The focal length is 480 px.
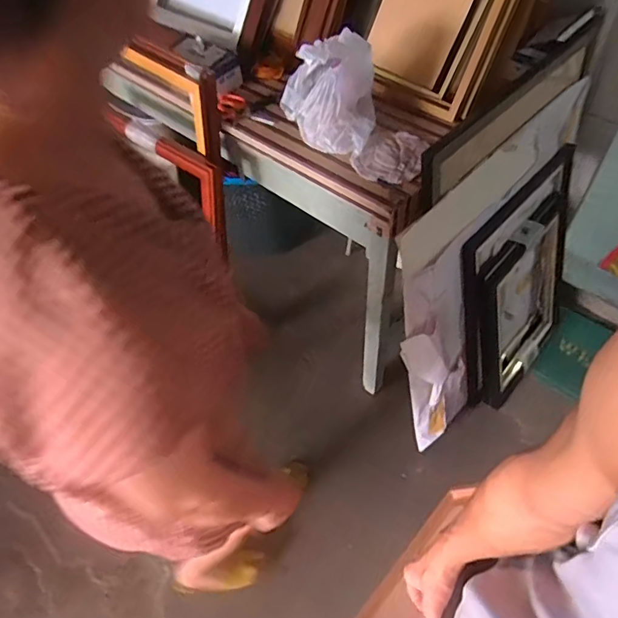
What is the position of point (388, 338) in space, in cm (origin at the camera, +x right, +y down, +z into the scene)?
(22.5, 8.3, 135.2)

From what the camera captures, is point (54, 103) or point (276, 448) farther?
point (276, 448)

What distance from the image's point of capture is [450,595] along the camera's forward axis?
57.7cm

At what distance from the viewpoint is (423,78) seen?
1.60m

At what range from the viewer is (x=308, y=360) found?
5.346 ft

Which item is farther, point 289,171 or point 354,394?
point 354,394

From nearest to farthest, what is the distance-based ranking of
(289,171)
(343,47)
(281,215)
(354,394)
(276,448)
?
(343,47)
(289,171)
(276,448)
(354,394)
(281,215)

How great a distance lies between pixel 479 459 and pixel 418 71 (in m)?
1.25

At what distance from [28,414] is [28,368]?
0.03m

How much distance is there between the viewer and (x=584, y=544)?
1.059ft

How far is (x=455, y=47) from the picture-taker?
1.44m

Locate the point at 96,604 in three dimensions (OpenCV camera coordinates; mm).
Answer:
(-559, 780, 1264)

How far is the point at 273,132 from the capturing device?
3.674 feet

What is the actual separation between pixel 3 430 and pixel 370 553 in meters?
1.23

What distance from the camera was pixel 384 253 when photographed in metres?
1.03

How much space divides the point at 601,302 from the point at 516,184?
2.326ft

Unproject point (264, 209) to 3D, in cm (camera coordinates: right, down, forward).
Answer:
(-15.7, -35.5, 171.3)

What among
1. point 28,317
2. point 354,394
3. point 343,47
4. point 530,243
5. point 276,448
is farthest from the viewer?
point 354,394

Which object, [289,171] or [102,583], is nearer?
[289,171]

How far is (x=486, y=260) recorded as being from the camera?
1178mm

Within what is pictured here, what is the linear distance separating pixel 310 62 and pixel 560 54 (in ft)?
1.96

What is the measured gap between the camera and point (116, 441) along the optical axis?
1.004 ft

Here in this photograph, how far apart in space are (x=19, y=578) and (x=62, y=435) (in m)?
1.34
